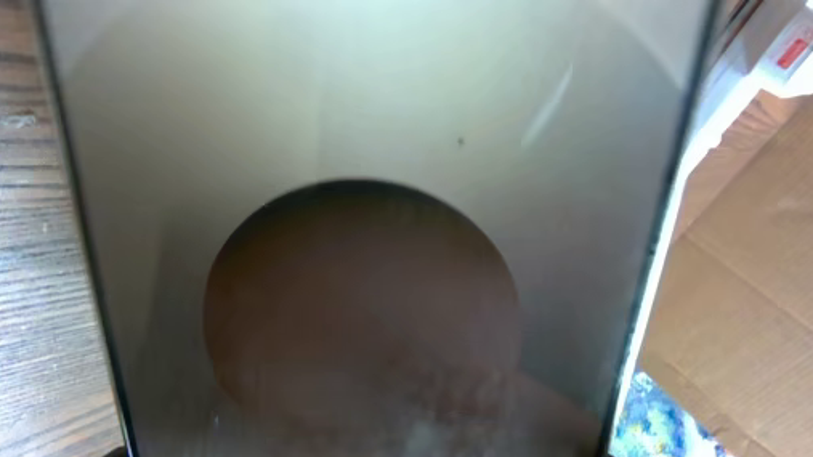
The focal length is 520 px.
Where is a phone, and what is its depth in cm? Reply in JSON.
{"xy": [372, 170], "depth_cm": 6.6}
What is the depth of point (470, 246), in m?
0.068
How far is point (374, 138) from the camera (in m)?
0.064
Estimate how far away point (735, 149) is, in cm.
59.3
